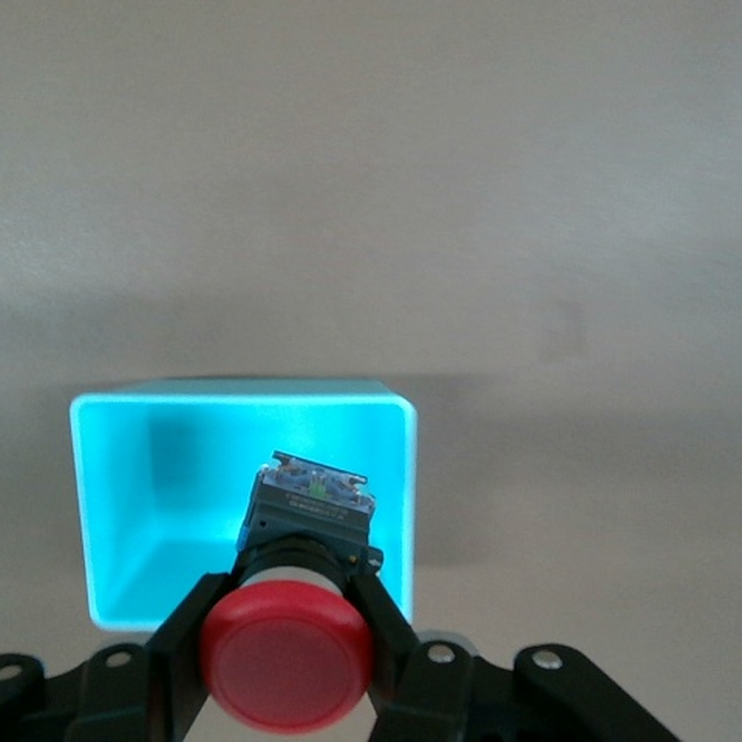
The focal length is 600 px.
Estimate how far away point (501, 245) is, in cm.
29.8
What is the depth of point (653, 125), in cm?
28.5
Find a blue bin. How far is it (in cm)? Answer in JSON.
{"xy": [172, 452], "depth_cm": 32.1}
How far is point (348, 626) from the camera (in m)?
0.119
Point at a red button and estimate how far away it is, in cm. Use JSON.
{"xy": [285, 642], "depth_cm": 11.8}
